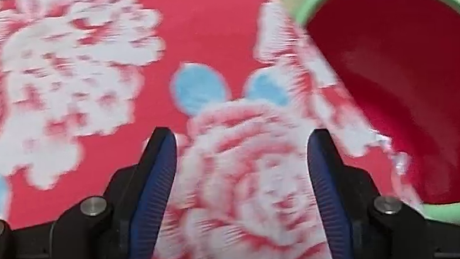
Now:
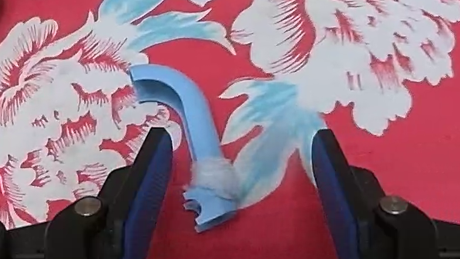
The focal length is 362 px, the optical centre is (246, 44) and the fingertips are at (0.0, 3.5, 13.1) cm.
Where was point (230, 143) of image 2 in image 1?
out of view
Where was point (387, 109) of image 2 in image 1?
[55, 166]
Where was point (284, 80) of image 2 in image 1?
out of view
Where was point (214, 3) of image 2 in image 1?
out of view
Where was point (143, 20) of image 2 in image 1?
out of view
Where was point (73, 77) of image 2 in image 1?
out of view
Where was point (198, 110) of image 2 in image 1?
out of view
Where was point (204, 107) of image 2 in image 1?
out of view
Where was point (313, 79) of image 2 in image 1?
[2, 149]
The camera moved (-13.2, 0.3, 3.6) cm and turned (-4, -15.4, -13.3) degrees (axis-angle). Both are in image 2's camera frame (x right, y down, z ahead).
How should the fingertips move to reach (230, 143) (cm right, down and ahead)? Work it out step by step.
Match in image 1: out of view, so can't triangulate
Depth ≈ 14.6 cm
Right of the camera = (x - centre x) * depth / focal length = (230 - 246) * 14.6 / 362 = -0.6 cm
Down from the camera = (y - centre y) * depth / focal length = (143 - 44) * 14.6 / 362 = 4.0 cm
Offset = (right, down, depth) - fingertips = (-0.6, 4.0, 14.6) - (0.0, 3.5, 13.1) = (-0.6, 0.5, 1.5) cm
Between the fingers? maybe
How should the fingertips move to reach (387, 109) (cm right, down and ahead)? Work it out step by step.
Match in image 1: (55, 166)
Lens distortion: too large to triangulate
Depth ≈ 16.0 cm
Right of the camera ≈ 6.7 cm
Down from the camera ≈ 3.1 cm
Offset = (right, down, depth) - fingertips = (6.7, 3.1, 16.0) - (0.0, 3.5, 13.1) = (6.7, -0.4, 2.9) cm
Between the fingers? no
